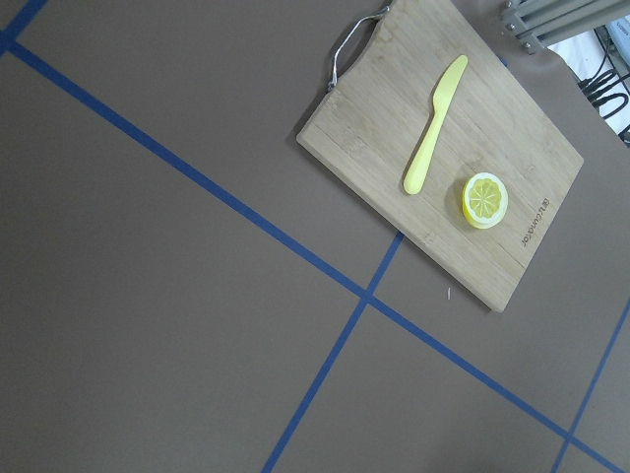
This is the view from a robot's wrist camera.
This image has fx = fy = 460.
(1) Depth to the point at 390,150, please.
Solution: approx. 49.0 centimetres
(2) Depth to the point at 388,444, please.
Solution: approx. 52.0 centimetres
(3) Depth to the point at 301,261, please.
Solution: approx. 46.9 centimetres
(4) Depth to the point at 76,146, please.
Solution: approx. 38.2 centimetres
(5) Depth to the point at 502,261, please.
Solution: approx. 56.0 centimetres
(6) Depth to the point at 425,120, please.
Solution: approx. 50.6 centimetres
